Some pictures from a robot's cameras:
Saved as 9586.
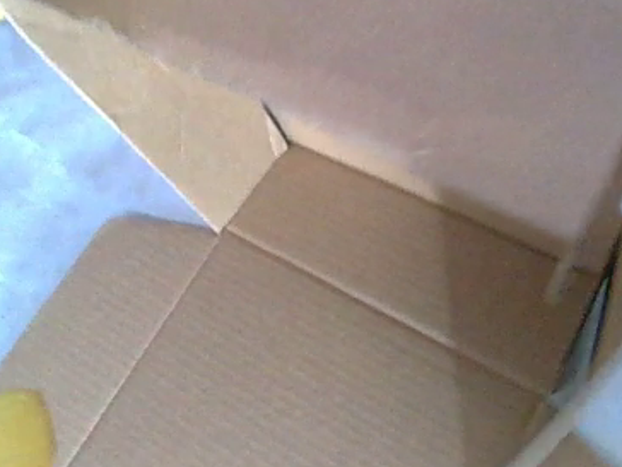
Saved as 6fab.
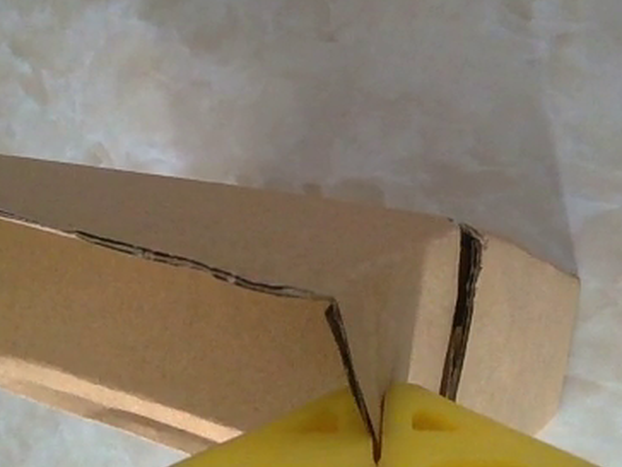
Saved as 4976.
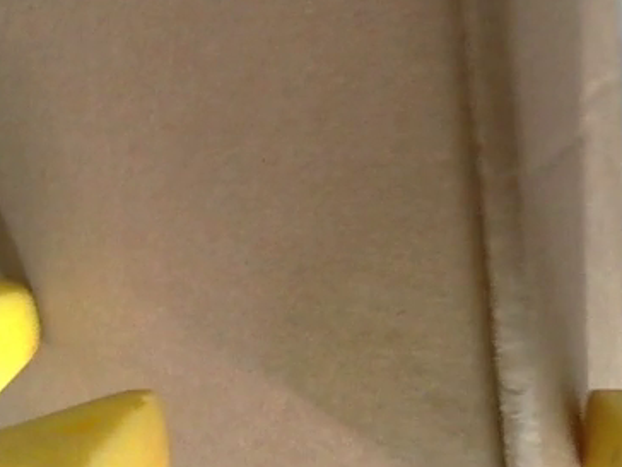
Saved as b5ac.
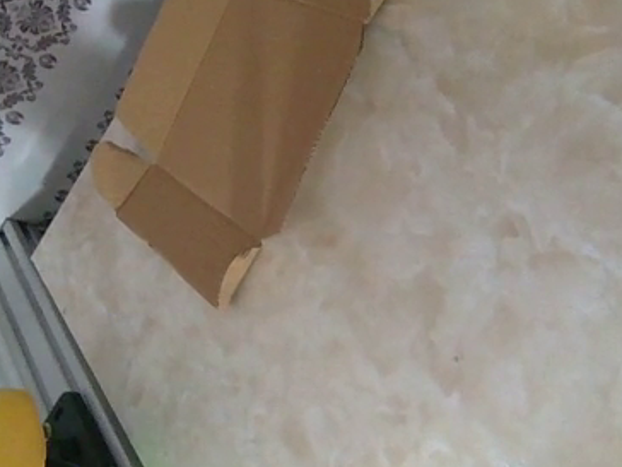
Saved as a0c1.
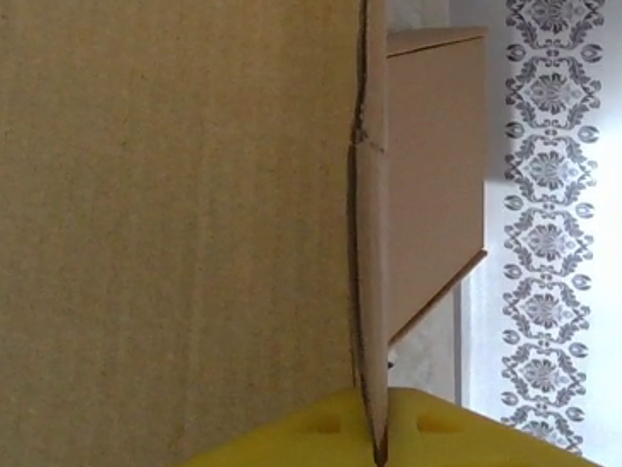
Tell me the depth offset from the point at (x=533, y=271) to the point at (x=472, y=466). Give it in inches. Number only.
-18.3
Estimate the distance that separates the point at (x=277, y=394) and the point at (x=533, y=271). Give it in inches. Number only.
17.6
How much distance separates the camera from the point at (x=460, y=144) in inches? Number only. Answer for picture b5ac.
13.9
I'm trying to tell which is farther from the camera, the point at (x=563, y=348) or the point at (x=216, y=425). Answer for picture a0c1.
point at (x=563, y=348)
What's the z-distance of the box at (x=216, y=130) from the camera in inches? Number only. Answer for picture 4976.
4.1
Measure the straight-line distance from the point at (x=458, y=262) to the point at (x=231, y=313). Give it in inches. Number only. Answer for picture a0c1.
12.0
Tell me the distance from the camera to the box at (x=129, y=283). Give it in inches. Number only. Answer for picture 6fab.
5.8
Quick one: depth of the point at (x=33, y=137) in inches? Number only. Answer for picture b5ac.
24.8
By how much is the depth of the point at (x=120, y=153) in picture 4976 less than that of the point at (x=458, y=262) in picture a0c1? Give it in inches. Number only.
11.7
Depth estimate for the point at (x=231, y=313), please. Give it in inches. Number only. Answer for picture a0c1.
5.3
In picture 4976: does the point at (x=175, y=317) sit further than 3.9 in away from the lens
yes
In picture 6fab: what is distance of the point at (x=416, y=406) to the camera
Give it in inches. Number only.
3.3
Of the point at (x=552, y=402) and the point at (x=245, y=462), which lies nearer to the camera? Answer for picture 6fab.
point at (x=245, y=462)
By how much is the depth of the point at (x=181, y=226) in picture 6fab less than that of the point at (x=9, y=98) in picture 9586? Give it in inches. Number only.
8.8
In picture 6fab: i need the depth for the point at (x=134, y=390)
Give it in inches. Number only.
5.5
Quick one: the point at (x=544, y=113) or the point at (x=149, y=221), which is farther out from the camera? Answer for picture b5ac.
point at (x=149, y=221)
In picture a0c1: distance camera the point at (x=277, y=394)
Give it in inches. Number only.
5.1
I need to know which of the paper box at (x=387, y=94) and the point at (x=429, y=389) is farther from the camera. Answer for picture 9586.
point at (x=429, y=389)
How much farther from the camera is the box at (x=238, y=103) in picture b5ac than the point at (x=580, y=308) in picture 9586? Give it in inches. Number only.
9.1
